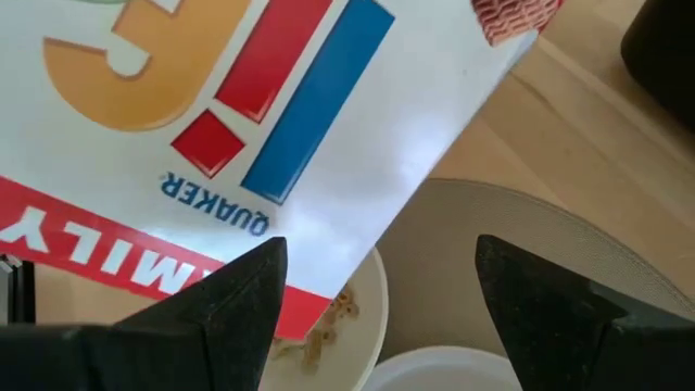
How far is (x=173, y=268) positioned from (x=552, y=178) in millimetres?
266

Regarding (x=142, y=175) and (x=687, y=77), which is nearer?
(x=142, y=175)

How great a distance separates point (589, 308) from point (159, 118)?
0.12 meters

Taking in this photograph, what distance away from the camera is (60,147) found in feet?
0.35

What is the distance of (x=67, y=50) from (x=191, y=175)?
0.05m

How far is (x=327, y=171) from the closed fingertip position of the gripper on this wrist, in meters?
0.04

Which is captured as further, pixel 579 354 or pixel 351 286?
pixel 351 286

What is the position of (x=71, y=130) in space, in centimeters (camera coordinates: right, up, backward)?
(-8.4, 2.0, -10.7)

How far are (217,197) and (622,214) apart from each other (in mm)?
270

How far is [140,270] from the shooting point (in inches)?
4.82

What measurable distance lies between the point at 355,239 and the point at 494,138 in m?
0.21

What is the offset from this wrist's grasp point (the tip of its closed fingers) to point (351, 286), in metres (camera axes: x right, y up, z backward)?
(-0.006, -0.043, -0.132)

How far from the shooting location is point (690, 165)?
245 millimetres

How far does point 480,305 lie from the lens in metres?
0.25

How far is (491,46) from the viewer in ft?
0.39

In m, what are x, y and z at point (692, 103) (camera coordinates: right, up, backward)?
(0.231, 0.062, -0.232)

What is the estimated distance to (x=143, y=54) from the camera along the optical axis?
0.10 meters

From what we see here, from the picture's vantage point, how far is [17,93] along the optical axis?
10.2 centimetres

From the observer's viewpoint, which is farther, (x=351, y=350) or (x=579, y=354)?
(x=351, y=350)

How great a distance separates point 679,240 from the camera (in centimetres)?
22.9

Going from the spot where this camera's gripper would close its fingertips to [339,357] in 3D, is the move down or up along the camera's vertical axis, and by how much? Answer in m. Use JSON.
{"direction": "down", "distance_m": 0.083}

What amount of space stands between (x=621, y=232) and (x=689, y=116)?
9.1 centimetres

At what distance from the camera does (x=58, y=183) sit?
0.362 ft

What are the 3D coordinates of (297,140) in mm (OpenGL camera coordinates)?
(-16, 19, -118)

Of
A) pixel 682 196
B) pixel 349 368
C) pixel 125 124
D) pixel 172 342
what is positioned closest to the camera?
pixel 172 342

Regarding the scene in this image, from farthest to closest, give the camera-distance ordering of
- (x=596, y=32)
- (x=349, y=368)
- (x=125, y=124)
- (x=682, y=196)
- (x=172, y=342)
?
(x=596, y=32) > (x=682, y=196) > (x=349, y=368) > (x=125, y=124) > (x=172, y=342)

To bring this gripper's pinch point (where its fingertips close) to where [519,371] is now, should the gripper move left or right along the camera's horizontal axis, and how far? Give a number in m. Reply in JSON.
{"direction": "right", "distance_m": 0.032}
